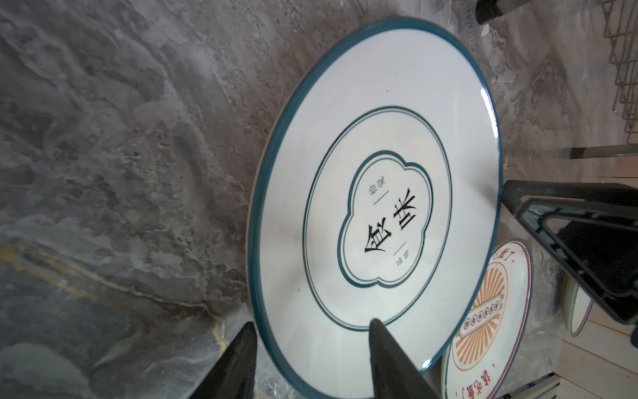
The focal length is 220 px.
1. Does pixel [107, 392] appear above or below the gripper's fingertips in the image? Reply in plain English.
In the image, pixel [107, 392] is below the gripper's fingertips.
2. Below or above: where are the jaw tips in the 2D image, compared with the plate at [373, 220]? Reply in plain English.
The jaw tips appear below the plate at [373, 220] in the 2D image.
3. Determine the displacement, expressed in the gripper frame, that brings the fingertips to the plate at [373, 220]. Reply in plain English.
It needs 3.5 cm right, 2.0 cm up and 5.1 cm forward.
